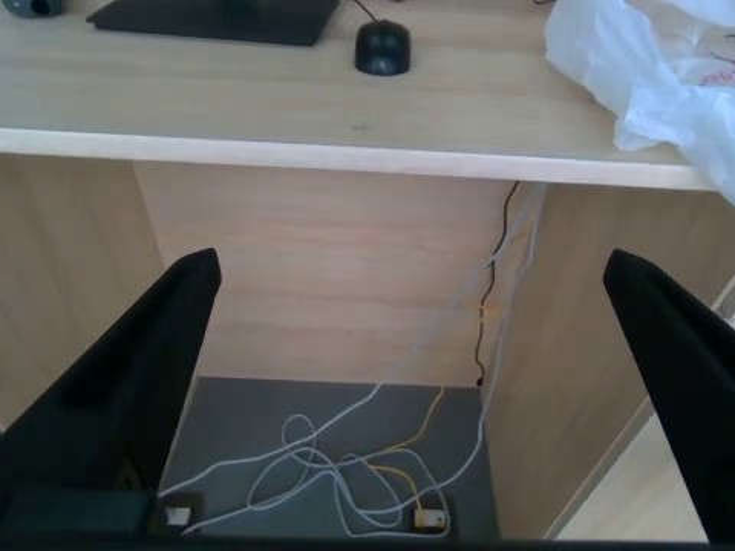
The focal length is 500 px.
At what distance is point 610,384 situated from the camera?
0.642 metres

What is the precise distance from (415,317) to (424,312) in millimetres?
24

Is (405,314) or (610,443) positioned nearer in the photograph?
(610,443)

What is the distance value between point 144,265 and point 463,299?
24.65 inches

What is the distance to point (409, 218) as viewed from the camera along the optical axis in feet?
3.097

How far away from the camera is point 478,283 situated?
3.382ft

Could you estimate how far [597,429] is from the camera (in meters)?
0.670

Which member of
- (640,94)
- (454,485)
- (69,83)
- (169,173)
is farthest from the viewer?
(454,485)

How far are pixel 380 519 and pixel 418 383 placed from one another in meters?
0.337

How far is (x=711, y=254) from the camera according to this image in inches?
18.48

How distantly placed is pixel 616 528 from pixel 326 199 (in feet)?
2.360

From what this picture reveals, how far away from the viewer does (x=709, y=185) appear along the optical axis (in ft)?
1.131

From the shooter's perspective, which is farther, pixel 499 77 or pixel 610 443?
pixel 610 443

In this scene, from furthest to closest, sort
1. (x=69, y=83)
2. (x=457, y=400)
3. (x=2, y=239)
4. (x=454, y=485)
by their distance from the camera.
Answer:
(x=457, y=400) → (x=454, y=485) → (x=2, y=239) → (x=69, y=83)

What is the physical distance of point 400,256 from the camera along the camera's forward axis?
1006mm

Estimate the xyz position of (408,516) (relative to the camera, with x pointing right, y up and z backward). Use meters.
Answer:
(0.088, -0.520, -1.078)

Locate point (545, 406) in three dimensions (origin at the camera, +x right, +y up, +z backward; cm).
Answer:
(30.4, -22.4, -85.2)

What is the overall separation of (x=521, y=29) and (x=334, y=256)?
0.565m

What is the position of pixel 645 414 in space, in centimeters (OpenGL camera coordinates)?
(31.7, -15.9, -56.6)

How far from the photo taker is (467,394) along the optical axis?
125.8cm

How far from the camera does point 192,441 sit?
1.185m

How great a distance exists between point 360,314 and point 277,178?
370 millimetres

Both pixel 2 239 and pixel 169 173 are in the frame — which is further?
pixel 169 173
